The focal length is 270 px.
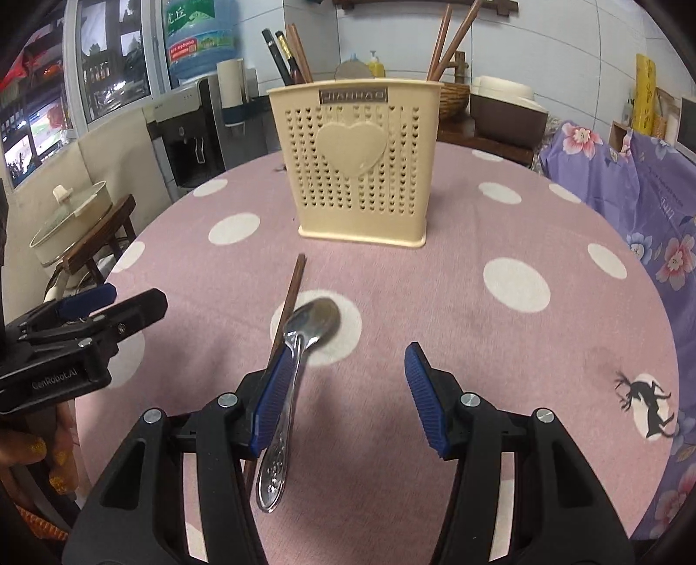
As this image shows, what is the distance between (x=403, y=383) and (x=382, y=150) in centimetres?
17.1

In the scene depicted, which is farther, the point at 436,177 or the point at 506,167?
the point at 506,167

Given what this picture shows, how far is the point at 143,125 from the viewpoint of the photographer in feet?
2.21

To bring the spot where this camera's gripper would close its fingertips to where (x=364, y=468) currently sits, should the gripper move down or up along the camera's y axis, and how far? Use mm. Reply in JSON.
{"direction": "down", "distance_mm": 67}

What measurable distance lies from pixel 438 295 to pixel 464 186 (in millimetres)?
237

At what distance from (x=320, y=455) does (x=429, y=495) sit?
0.07m

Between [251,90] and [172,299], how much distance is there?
0.93 meters

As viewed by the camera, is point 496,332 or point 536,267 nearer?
point 496,332

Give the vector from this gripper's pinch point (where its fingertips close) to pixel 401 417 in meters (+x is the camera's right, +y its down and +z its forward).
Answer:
(0.030, 0.045, 0.012)

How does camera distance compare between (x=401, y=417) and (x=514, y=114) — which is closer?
(x=401, y=417)

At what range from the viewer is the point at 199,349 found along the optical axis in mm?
183

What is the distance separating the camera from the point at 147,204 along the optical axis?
818 millimetres

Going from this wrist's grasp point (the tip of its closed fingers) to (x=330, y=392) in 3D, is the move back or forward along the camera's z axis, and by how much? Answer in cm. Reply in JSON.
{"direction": "forward", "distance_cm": 2.7}

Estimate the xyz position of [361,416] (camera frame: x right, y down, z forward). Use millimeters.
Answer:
(8, 80, 144)

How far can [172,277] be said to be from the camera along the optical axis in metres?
0.25

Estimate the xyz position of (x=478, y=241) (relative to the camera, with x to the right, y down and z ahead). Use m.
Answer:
(0.137, -0.041, 0.257)

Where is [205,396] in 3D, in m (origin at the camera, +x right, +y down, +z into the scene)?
(-0.099, 0.080, 0.154)

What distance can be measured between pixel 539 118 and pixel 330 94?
655 mm

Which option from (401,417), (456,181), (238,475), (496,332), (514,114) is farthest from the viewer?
(514,114)

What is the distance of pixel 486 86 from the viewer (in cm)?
48.2

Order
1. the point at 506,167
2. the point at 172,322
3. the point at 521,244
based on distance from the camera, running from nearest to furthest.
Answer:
1. the point at 172,322
2. the point at 521,244
3. the point at 506,167

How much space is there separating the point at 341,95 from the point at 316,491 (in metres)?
0.26

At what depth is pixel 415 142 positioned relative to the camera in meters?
0.18

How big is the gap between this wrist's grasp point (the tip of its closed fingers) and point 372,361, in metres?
0.05

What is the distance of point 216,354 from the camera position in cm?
17.9

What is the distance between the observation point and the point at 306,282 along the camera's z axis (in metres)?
0.23

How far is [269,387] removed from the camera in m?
0.08
